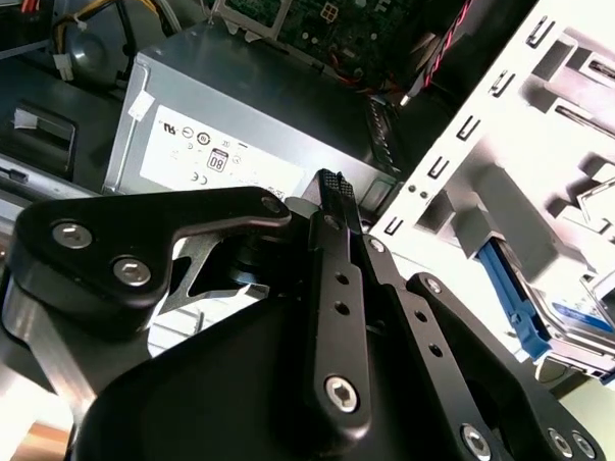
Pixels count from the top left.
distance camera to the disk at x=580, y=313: 318 millimetres
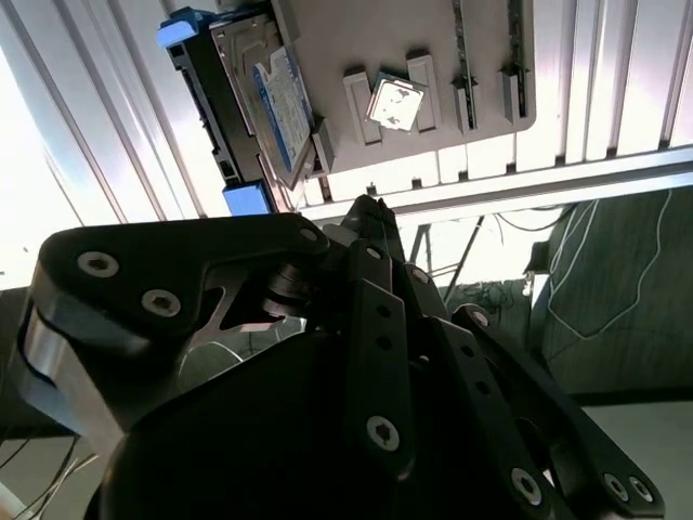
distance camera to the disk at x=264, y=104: 222 millimetres
